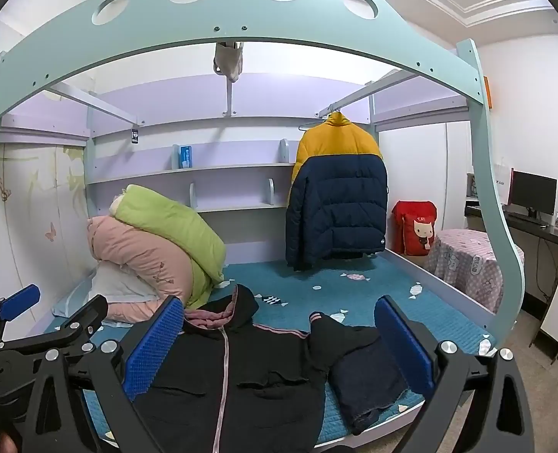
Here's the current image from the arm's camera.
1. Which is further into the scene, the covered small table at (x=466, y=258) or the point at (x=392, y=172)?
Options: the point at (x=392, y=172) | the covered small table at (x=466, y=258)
the point at (x=392, y=172)
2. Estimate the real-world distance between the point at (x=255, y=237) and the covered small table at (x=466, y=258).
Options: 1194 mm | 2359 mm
1194 mm
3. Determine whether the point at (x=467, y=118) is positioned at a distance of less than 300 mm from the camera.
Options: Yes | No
No
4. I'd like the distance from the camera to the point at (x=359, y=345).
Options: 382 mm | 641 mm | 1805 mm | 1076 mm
641 mm
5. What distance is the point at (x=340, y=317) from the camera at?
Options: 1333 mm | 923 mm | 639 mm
923 mm
